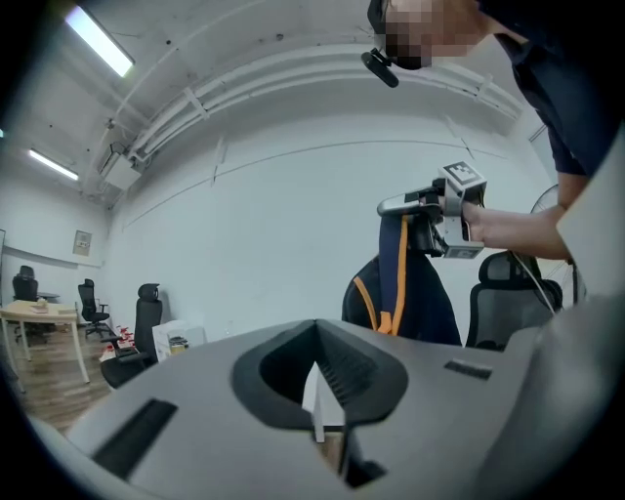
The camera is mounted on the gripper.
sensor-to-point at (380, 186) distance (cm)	90
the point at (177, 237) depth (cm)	113
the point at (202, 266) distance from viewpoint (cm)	102
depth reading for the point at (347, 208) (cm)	91
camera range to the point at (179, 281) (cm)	104
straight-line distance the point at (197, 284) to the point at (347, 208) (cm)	127
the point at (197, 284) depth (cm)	100
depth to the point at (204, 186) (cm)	118
